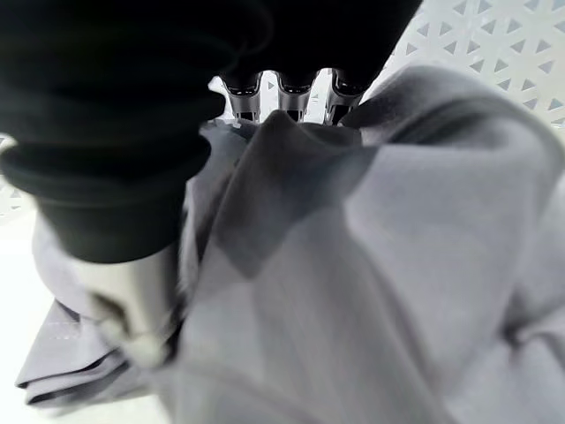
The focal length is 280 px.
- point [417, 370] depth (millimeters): 90
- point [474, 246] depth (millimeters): 101
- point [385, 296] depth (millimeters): 89
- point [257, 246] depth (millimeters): 89
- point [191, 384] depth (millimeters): 82
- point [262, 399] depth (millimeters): 82
